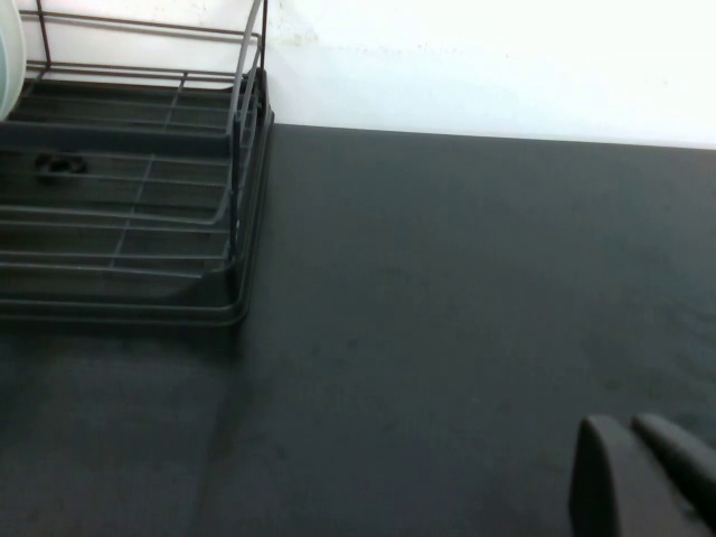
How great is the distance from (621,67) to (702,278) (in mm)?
199

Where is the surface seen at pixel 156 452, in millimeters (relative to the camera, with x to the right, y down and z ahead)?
(-95, 81, 325)

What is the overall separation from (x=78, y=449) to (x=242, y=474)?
0.078 metres

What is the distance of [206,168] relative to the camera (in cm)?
51.2

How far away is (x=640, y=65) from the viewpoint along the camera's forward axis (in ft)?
1.861

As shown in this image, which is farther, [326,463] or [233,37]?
[233,37]

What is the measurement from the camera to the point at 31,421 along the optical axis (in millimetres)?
331

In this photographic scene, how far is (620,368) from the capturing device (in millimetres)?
401

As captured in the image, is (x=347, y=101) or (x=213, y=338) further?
(x=347, y=101)

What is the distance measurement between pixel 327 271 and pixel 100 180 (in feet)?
0.591

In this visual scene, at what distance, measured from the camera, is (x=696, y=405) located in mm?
385

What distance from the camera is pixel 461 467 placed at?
33.8 cm

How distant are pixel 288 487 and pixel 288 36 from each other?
0.369m

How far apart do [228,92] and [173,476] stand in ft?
1.227

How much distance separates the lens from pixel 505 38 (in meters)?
0.549

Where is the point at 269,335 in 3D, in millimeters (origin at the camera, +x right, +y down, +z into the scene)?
(-50, 30, 390)

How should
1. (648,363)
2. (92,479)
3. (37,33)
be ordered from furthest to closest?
(37,33) → (648,363) → (92,479)

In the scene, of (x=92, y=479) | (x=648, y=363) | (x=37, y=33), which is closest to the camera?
(x=92, y=479)

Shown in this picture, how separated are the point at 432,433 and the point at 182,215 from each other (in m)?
0.231

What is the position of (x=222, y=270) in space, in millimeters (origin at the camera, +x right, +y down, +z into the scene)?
(-76, -7, 385)

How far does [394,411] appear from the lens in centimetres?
35.9

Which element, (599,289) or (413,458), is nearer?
(413,458)

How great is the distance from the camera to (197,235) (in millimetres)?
445
